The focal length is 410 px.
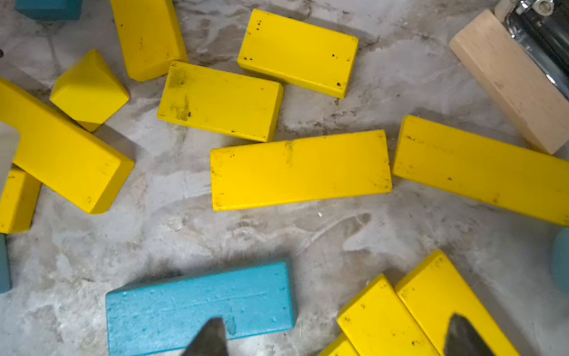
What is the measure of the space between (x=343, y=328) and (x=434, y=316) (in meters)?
0.043

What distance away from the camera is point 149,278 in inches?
9.35

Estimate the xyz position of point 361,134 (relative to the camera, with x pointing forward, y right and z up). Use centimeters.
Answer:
(20.6, 4.0, 2.1)

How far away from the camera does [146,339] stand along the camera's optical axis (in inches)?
8.70

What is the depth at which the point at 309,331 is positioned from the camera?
8.79 inches

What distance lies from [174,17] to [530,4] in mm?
187

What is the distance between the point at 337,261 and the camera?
22.2 cm

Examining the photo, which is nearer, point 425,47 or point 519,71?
point 519,71

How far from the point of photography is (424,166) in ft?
0.662

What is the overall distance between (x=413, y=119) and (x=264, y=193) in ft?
0.273

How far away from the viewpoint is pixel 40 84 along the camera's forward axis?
9.92 inches

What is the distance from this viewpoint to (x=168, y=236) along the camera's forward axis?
0.776ft

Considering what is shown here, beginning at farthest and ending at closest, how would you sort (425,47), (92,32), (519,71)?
(92,32) > (425,47) > (519,71)

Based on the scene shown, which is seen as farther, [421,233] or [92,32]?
[92,32]

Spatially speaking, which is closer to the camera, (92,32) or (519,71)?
(519,71)

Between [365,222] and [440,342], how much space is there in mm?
62

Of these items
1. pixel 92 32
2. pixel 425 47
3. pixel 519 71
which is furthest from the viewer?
pixel 92 32

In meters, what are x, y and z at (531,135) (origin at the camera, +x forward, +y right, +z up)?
(0.197, 0.127, 0.020)

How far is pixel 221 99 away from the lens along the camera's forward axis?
21.9 cm

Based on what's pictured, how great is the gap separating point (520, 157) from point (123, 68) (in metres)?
0.222

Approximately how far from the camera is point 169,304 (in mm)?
219

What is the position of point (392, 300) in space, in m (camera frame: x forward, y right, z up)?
(0.203, 0.053, -0.053)

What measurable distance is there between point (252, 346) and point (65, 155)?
0.433 ft
